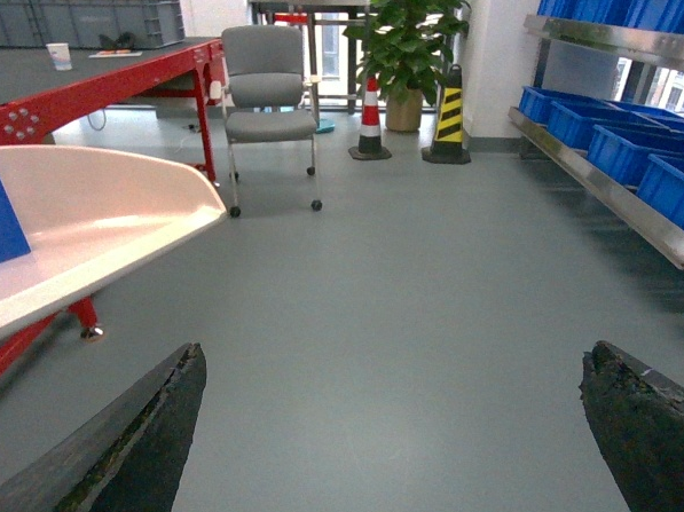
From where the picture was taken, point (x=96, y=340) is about 1542 millimeters away.
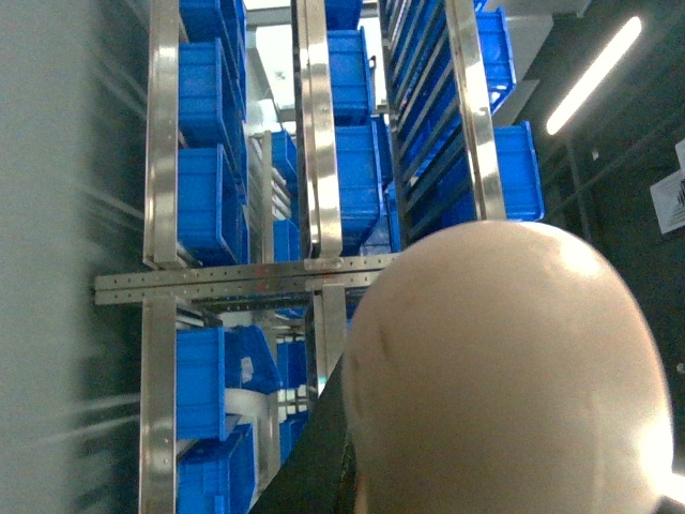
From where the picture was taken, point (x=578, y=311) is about 63 millimeters away.
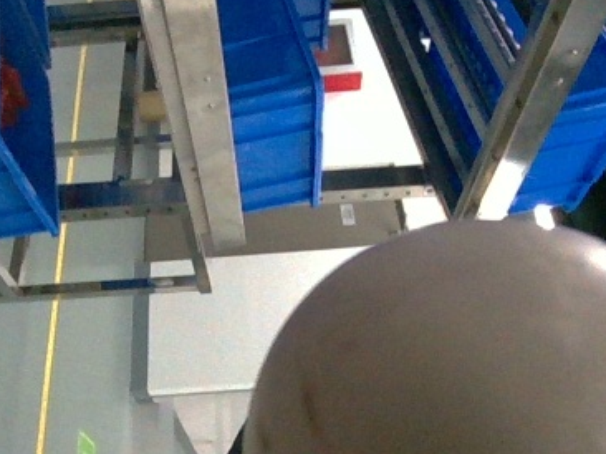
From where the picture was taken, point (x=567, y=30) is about 993 millimeters away.
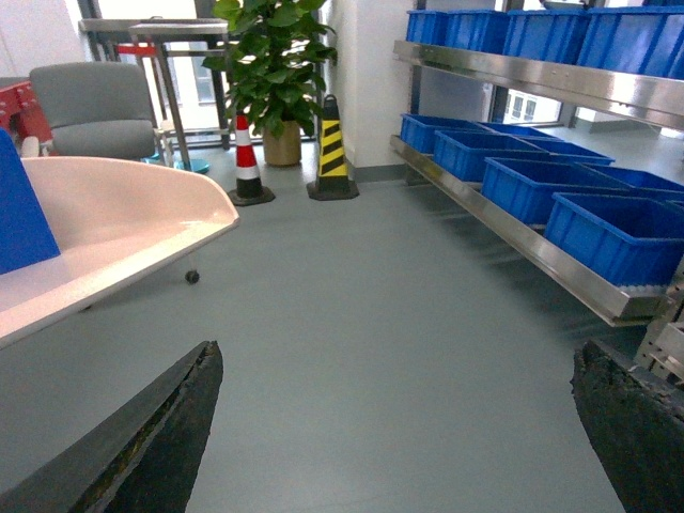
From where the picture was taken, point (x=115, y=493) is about 65 millimeters away.
